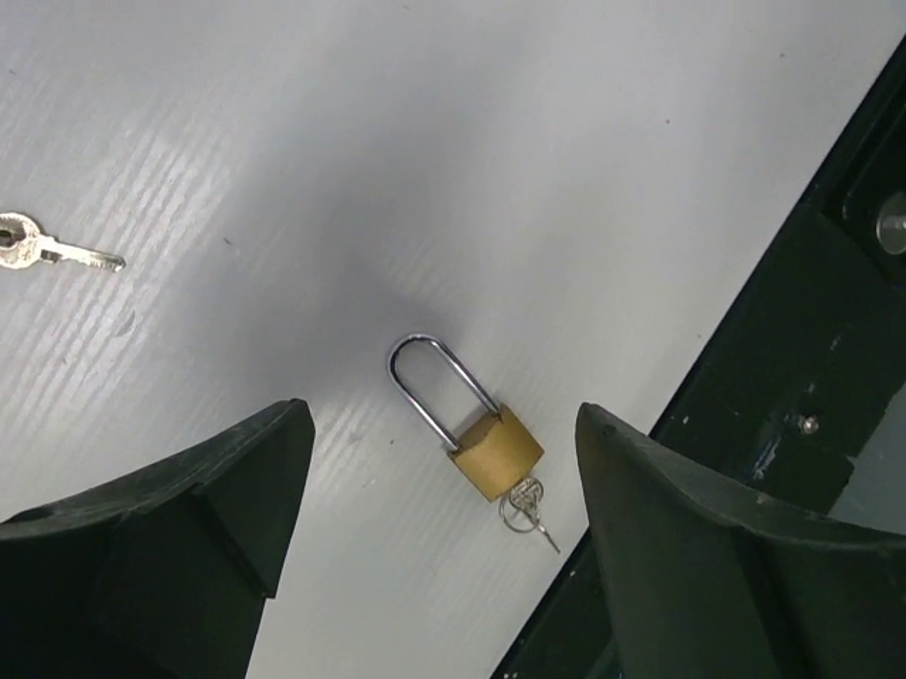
Q: How much reach is still needed along the approach axis to get level with the small brass padlock at (499,453), in cm? No need to be exact.
A: 2 cm
Q: Would a move to the left bring the gripper in line with the key at (26,244)? Write 1 for yes and 0 for no.
A: 1
Q: What lateral correction lines the TCP up with the small brass padlock at (499,453), in cm? No need to be exact.
A: 2 cm to the right
Q: What distance is the key at (26,244) from the camera at, in cm? No need to be exact.
A: 15 cm
